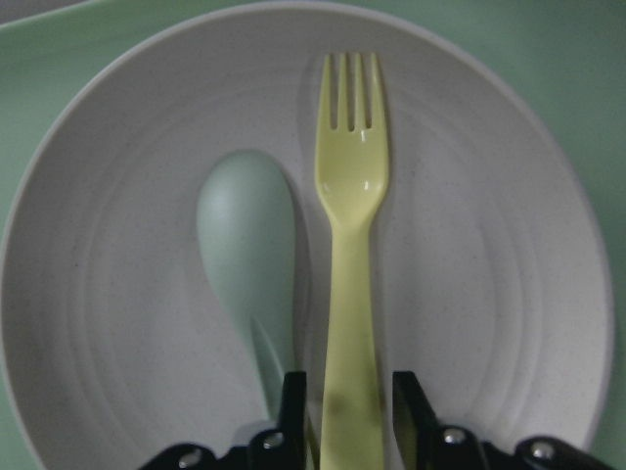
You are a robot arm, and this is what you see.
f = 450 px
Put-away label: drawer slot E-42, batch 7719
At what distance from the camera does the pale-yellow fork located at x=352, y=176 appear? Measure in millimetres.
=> 158
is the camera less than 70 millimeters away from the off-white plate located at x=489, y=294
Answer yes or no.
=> no
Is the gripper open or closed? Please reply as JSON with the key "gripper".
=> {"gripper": "open"}
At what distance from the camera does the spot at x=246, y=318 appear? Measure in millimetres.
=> 159
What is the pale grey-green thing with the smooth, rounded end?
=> A spoon
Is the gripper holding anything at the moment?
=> It doesn't seem to be holding anything yet, though its fingers are on either side of the yellow fork's handle.
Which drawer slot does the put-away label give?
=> The label gives drawer slot E-42.
